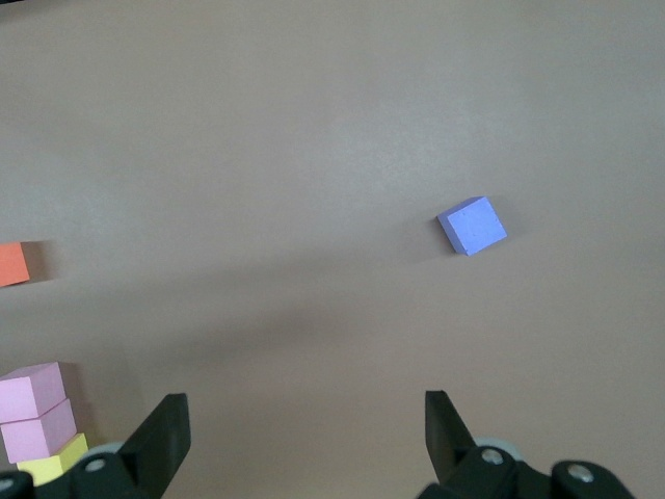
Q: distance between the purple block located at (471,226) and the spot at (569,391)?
About 32.2 centimeters apart.
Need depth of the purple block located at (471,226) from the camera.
Approximately 53.2 centimeters.
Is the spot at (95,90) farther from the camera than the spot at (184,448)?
Yes
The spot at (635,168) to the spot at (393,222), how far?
Straight line: 35.6 centimeters.
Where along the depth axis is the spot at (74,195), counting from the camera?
59.8 centimeters, roughly.
